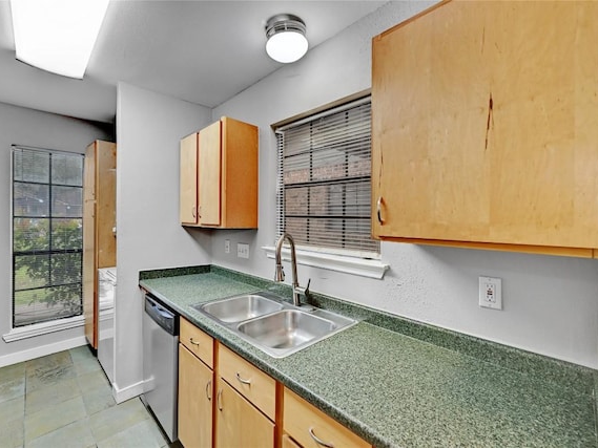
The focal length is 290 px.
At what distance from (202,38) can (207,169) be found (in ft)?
2.67

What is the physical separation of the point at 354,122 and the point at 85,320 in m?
3.29

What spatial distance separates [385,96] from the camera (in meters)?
1.05

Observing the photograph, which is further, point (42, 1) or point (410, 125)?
point (42, 1)

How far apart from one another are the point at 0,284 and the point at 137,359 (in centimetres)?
158

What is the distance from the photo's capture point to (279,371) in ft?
3.29

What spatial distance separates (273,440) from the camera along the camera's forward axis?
3.43 feet

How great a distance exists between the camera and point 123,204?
7.24ft

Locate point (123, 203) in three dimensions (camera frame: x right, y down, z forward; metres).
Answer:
(-1.37, -0.16, 2.21)

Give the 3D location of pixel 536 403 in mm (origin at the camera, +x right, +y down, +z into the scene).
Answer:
(693, 526, 861)

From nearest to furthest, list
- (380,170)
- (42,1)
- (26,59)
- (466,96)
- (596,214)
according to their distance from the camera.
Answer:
(596,214) → (466,96) → (380,170) → (42,1) → (26,59)

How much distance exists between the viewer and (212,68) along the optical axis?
201 cm

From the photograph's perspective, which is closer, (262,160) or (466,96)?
(466,96)

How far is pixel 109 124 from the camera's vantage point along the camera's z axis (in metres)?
3.16

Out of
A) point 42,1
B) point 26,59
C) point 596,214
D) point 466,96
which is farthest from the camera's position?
point 26,59

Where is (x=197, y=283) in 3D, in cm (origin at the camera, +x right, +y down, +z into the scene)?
(-81, 47, 225)

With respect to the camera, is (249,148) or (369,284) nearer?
(369,284)

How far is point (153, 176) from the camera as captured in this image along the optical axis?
7.79 feet

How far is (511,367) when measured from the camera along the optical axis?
1.05m

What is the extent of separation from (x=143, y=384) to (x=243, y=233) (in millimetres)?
1382

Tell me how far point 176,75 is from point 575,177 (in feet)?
7.61

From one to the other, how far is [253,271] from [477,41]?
1869 mm

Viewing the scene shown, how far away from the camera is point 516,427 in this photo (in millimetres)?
758
